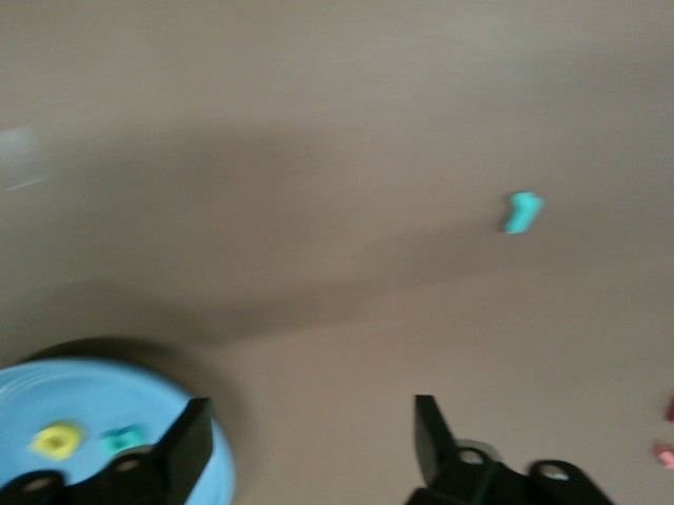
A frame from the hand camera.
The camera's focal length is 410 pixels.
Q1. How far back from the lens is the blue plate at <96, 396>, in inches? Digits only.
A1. 11.0

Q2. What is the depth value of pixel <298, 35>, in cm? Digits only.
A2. 22.0

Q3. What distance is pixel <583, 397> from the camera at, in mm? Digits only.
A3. 334

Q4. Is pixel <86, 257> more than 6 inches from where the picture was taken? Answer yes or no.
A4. Yes

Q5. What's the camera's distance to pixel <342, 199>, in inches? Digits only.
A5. 10.0

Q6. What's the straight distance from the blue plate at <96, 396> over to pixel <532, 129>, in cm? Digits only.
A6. 33.7

